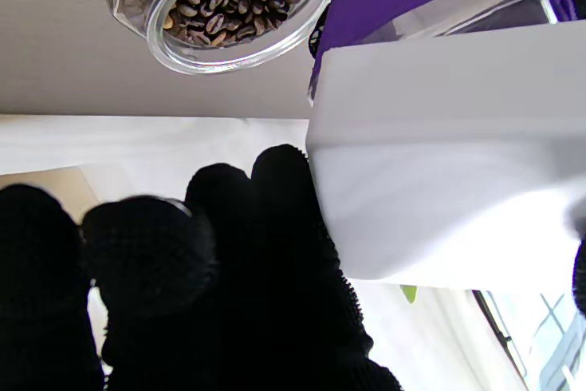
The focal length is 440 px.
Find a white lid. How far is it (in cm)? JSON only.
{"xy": [475, 145], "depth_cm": 8.6}
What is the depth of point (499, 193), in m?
0.092
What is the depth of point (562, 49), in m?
0.088
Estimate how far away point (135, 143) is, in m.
0.518
